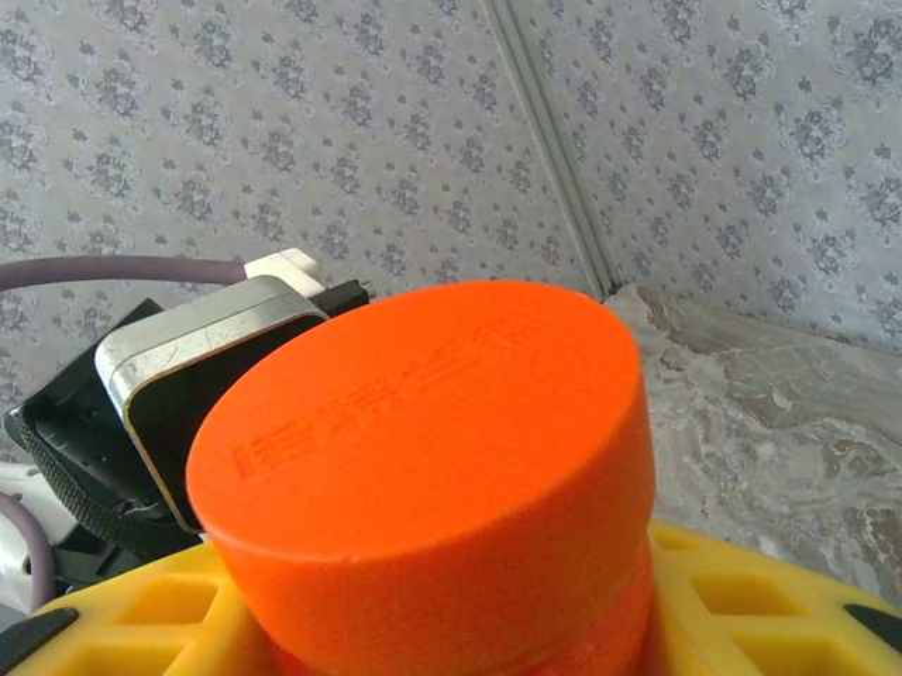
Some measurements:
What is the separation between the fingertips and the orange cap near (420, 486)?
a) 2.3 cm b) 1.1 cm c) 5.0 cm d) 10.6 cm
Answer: c)
